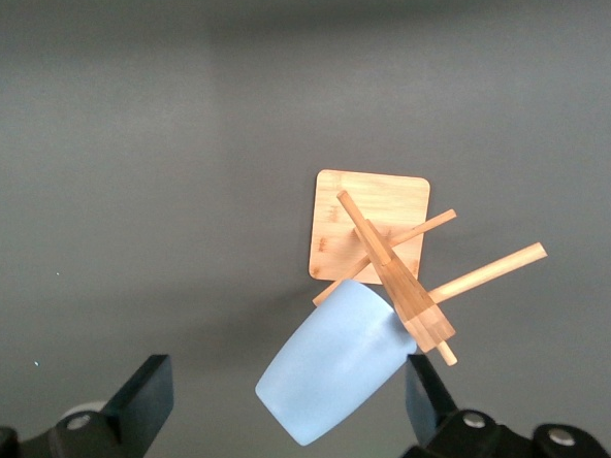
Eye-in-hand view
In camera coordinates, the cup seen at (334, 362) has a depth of 26.6 cm.
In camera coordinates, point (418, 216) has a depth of 57.3 cm.
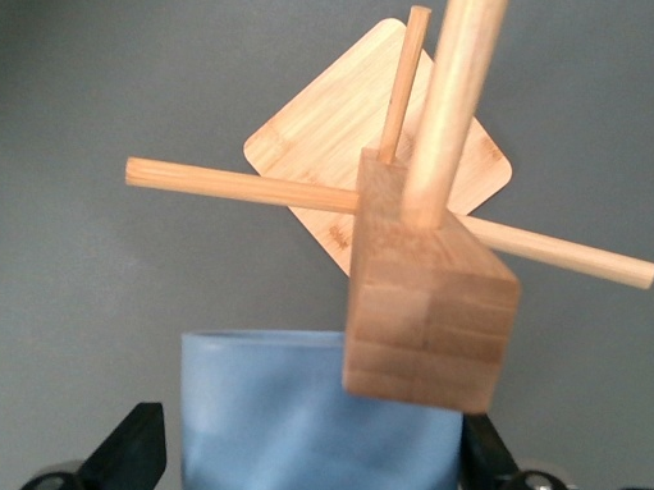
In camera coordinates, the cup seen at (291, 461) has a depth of 11.7 cm.
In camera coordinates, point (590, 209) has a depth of 40.9 cm.
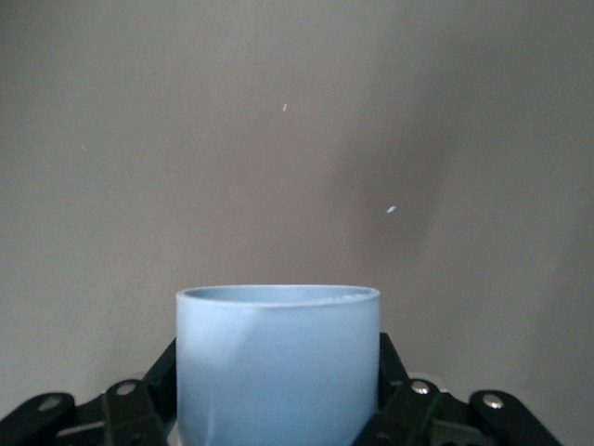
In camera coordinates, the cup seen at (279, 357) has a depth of 10.5 cm.
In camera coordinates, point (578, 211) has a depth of 39.9 cm.
